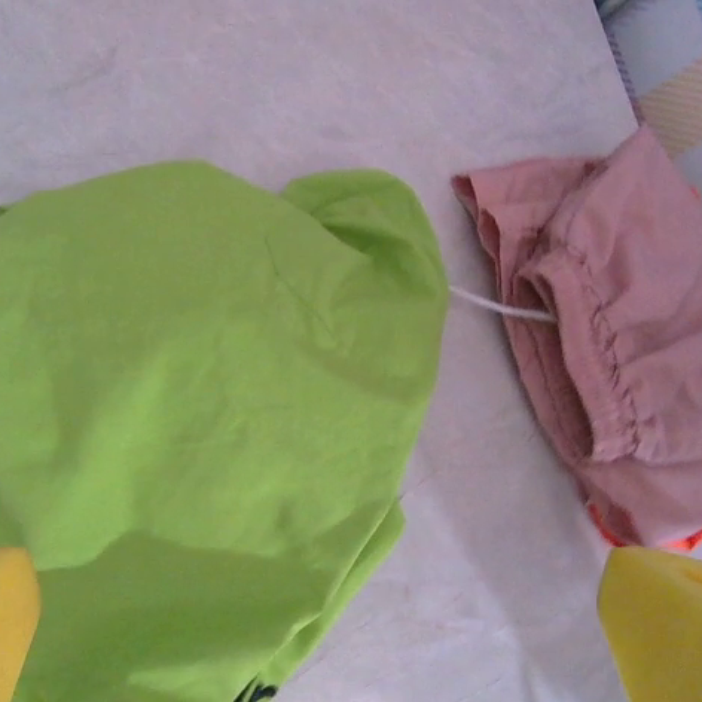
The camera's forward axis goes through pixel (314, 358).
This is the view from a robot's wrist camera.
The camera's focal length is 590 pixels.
- Please state where the white drawstring is relative to the camera as three numbers (x, y, z) in centimeters, using axes x right, y down, z forward.
= (16.3, -3.6, 45.2)
